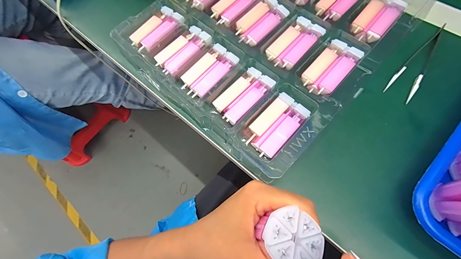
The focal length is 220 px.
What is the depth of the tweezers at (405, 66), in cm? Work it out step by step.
Opposite edges: (445, 23), (382, 92)
Real size across the view ~ 11.1 cm
Size in pixels = sqrt((445 - 382)**2 + (92 - 23)**2) = 93 px
Depth = focal length * real size / size in pixels = 220 * 11.1 / 93 = 26.3 cm
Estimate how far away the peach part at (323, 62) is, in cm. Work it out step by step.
Opposite edges: (303, 84), (346, 43)
Real size across the view ~ 7.1 cm
Size in pixels = sqrt((346 - 303)**2 + (84 - 43)**2) = 59 px
Depth = focal length * real size / size in pixels = 220 * 7.1 / 59 = 26.5 cm
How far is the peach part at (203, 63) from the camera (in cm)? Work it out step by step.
Opposite edges: (181, 88), (224, 47)
Real size across the view ~ 7.4 cm
Size in pixels = sqrt((224 - 181)**2 + (88 - 47)**2) = 59 px
Depth = focal length * real size / size in pixels = 220 * 7.4 / 59 = 27.6 cm
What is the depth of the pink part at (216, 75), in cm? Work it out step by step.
Opposite edges: (191, 96), (234, 54)
Real size across the view ~ 7.3 cm
Size in pixels = sqrt((234 - 191)**2 + (96 - 54)**2) = 60 px
Depth = focal length * real size / size in pixels = 220 * 7.3 / 60 = 26.8 cm
